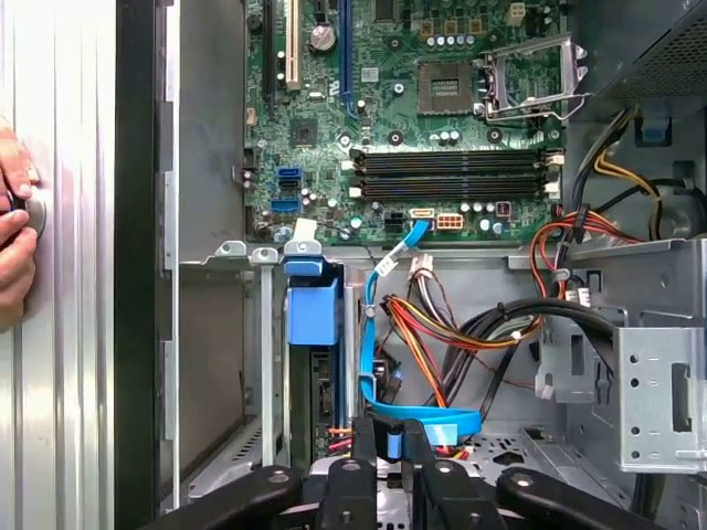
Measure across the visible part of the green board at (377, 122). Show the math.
True size ≈ 24.1 cm
Opposite edges: (248, 122), (558, 122)
Size in the image = 558 − 248 = 310 px
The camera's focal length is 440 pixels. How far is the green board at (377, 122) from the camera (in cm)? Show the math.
Depth = focal length × true size ÷ size in the image = 440 × 24.1 ÷ 310 = 34.2 cm
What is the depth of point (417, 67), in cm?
34.0
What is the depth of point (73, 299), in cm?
38.0
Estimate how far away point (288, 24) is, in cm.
33.9
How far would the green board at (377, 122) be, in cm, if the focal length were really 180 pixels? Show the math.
Depth = focal length × true size ÷ size in the image = 180 × 24.1 ÷ 310 = 14.0 cm
